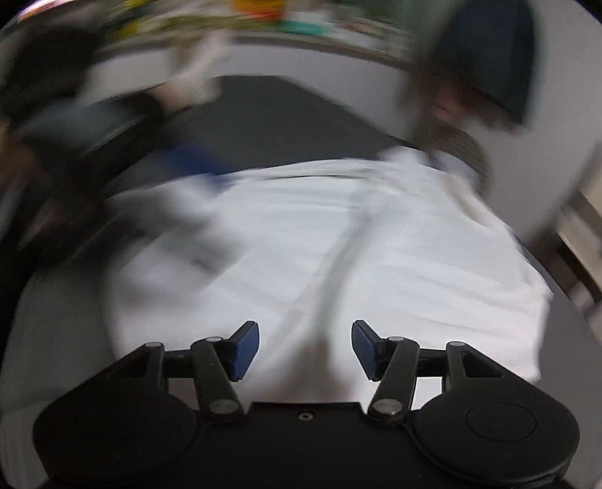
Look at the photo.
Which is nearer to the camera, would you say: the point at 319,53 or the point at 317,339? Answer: It looks like the point at 317,339 is nearer.
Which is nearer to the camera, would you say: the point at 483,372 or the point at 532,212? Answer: It looks like the point at 483,372 is nearer.
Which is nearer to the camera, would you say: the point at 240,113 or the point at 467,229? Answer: It looks like the point at 467,229 is nearer.
